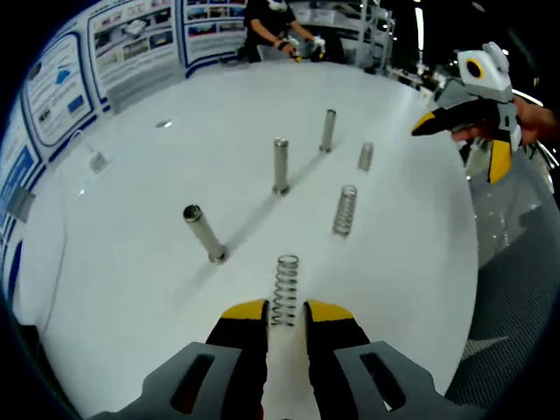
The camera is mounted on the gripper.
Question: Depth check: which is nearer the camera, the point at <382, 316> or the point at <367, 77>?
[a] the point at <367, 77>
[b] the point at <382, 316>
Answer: b

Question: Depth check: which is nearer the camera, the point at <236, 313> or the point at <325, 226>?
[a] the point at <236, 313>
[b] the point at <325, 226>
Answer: a

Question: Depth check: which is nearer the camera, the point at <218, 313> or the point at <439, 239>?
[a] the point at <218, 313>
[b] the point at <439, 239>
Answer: a

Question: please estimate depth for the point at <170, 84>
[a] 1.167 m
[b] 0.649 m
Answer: b

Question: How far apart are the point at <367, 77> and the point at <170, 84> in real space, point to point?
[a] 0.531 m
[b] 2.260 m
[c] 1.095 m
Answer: c

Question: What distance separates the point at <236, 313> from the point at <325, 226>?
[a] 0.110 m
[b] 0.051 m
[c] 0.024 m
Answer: a

